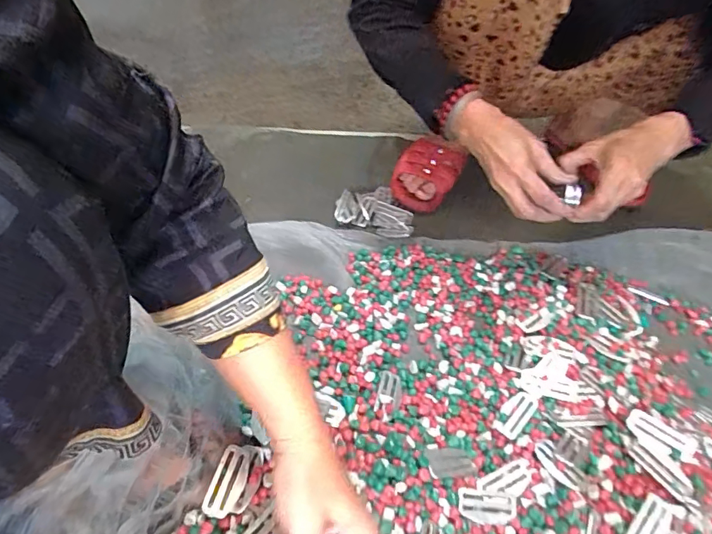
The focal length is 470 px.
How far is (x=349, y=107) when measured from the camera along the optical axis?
117.7cm

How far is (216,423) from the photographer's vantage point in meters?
0.474

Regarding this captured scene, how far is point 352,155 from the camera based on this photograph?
0.842m

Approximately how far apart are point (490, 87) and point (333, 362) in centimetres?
41.6

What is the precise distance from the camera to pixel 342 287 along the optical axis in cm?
61.5

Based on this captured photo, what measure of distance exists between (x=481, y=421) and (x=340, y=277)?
0.817 ft

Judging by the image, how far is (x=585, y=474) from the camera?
47.4 cm

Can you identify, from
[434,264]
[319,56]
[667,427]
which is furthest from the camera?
[319,56]

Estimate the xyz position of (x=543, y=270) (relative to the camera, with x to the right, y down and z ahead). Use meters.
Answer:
(0.255, 0.005, 0.637)

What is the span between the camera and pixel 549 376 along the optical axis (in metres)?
0.543

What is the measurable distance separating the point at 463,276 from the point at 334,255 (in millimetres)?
179

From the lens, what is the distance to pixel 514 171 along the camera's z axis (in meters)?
0.478

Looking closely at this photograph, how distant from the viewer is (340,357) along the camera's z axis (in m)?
0.553

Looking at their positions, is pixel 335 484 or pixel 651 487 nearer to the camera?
pixel 335 484

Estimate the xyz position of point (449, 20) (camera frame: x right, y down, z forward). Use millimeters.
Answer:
(103, -273, 521)

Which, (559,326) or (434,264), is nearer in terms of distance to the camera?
(559,326)

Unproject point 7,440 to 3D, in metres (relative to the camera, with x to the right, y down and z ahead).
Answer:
(-0.141, 0.070, 0.195)

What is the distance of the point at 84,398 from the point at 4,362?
6.8 centimetres

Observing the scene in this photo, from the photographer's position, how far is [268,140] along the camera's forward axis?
2.735 feet

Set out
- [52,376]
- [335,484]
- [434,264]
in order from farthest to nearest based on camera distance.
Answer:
[434,264] → [335,484] → [52,376]

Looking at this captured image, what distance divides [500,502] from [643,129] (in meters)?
0.415

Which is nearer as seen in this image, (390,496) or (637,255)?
(390,496)

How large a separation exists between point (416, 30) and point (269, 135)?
35.9 cm
